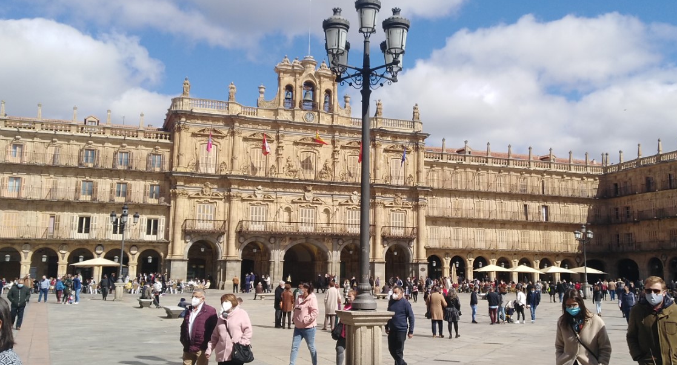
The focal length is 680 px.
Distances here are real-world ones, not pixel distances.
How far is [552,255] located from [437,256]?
1018 cm

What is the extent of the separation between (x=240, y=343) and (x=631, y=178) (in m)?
54.1

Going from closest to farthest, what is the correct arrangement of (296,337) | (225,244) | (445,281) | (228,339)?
(228,339) < (296,337) < (445,281) < (225,244)

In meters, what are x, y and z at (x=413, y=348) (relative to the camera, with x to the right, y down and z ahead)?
(1.73, 3.82, 15.64)

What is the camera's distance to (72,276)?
1712 inches

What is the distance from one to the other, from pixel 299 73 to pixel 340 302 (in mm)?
30869

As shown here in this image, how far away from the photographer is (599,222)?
57670 millimetres

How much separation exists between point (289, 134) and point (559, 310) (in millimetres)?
24690

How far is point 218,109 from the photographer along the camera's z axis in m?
46.9

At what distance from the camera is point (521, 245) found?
55.2 metres

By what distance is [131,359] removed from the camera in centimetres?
1301

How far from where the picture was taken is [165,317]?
2328cm

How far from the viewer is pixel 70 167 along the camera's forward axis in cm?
4472

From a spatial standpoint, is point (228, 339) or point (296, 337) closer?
point (228, 339)

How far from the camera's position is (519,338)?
18270mm

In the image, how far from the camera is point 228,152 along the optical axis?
4664cm

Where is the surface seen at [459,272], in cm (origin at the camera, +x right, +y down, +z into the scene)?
(982, 729, 5528)

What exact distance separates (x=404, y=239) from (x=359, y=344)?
4051 centimetres

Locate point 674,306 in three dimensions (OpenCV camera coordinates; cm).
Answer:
(313, 116, 627)

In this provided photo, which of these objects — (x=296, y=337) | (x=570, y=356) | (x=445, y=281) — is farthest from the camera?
(x=445, y=281)

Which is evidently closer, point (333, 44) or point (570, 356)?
point (570, 356)

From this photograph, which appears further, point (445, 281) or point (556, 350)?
point (445, 281)

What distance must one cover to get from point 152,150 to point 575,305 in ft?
139
